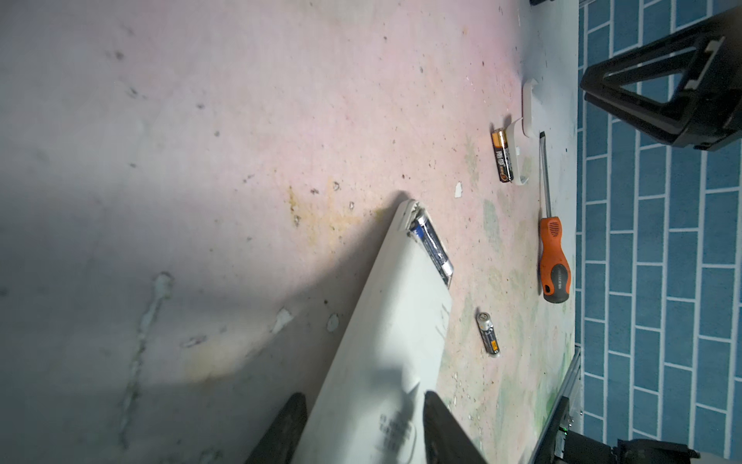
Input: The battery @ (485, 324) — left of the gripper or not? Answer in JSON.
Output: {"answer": false}
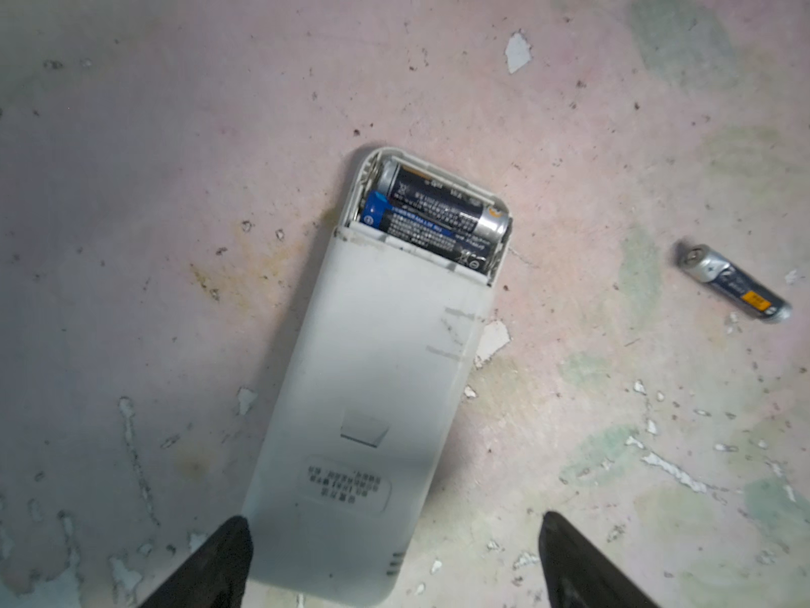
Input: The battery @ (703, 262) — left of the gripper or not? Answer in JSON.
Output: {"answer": false}
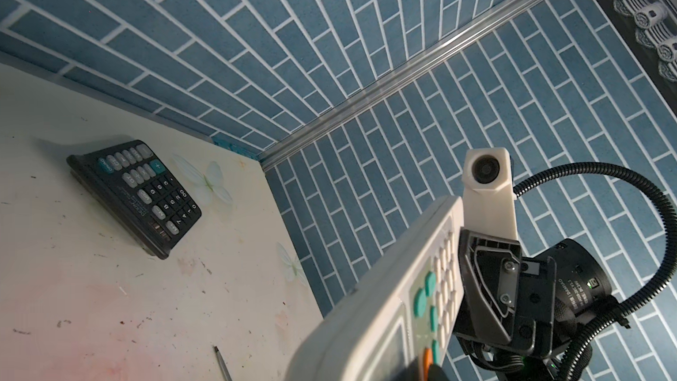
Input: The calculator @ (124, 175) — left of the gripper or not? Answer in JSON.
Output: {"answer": true}
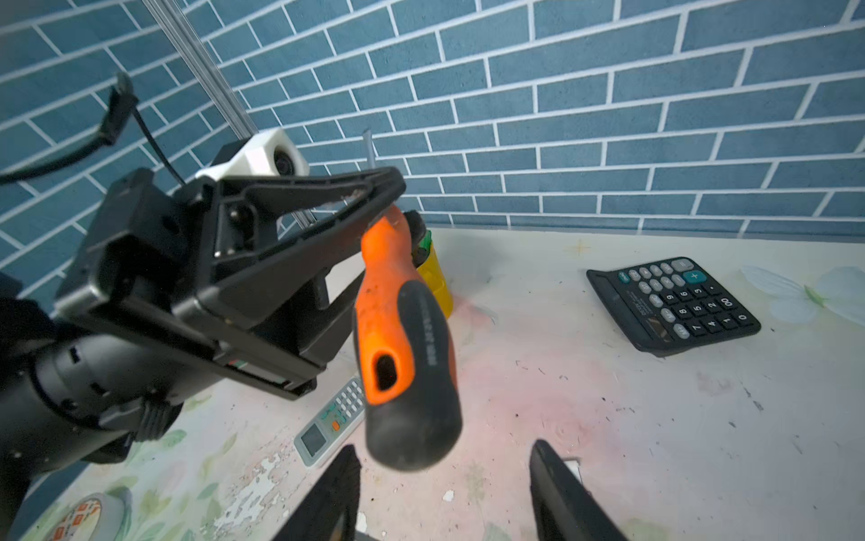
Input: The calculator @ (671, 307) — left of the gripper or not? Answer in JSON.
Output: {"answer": false}
